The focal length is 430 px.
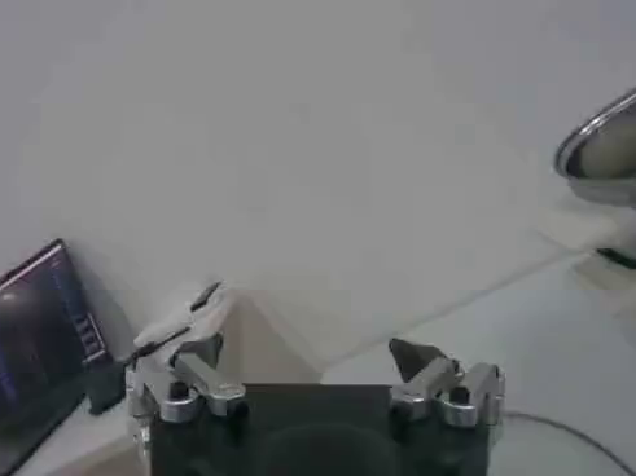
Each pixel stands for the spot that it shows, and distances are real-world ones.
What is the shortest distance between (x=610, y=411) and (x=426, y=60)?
46.9 cm

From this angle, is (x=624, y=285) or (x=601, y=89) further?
(x=601, y=89)

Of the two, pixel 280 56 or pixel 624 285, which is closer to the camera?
pixel 624 285

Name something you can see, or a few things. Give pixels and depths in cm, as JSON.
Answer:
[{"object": "dark screen", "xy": [17, 336], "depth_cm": 76.4}]

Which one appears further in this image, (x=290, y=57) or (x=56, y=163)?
(x=56, y=163)

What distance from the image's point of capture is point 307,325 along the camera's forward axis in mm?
751

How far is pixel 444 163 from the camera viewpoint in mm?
649

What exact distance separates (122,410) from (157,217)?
1.098 ft

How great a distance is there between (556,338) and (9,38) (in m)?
0.909

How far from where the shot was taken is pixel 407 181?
2.172 feet

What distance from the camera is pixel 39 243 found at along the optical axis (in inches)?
29.69

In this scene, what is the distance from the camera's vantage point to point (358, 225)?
0.690 metres

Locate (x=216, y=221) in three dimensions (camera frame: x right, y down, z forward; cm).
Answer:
(-17.2, -2.7, 71.1)

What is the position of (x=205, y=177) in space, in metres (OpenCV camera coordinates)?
(-0.186, -0.099, 0.691)

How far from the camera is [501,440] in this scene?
1.447 ft

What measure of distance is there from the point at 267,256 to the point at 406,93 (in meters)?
0.334

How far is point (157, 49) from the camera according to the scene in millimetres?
639

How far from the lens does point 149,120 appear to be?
67.2 centimetres
